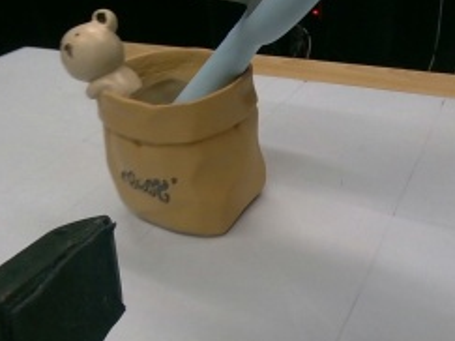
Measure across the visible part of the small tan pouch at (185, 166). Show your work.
Physical size ≈ 9.8 cm
Edge pixels: (171, 52), (193, 232)
Apparent size = √((193 - 171)² + (232 - 52)²) = 181 px
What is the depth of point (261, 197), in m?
0.241
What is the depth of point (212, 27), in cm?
132.3
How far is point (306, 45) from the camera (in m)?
1.820
